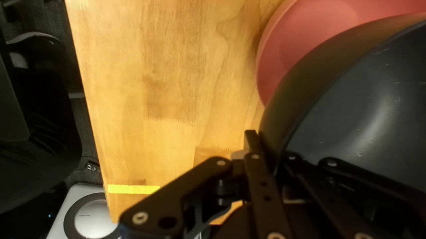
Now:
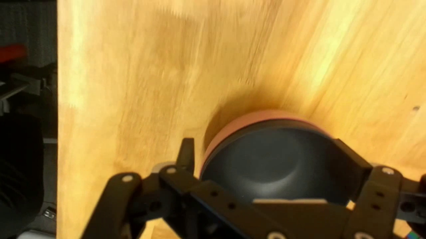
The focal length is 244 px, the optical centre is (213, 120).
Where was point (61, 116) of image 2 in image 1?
[74, 24]
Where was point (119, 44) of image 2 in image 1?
out of view
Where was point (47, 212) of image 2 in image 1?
[89, 165]
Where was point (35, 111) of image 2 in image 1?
[53, 67]
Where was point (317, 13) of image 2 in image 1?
out of view
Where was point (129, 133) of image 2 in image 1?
[154, 37]
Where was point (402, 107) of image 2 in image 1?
out of view
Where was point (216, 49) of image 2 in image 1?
out of view
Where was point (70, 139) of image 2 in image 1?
[91, 53]
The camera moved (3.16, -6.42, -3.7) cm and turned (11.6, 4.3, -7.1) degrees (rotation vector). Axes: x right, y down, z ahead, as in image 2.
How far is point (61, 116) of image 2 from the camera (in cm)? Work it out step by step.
In image 1: (74, 24)
Lens distortion: small
Without the rotation = (74, 24) rotated by (-11.6, -4.3, 7.1) degrees = (69, 58)
Shift in y = 58 - 116 = -58 px
Pixels from centre = 58 - 120 = -62 px
Depth = (focal length · move down - pixels from centre · move ahead) / shift = (244 · (-6.42) - (-62) · (-3.7)) / (-58) = (-1566.48 - 229.4) / (-58) = -1795.88 / (-58) = 31.0 cm
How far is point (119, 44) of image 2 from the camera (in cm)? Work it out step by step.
In image 1: out of view, so can't triangulate
Depth by eye ≈ 27.2 cm
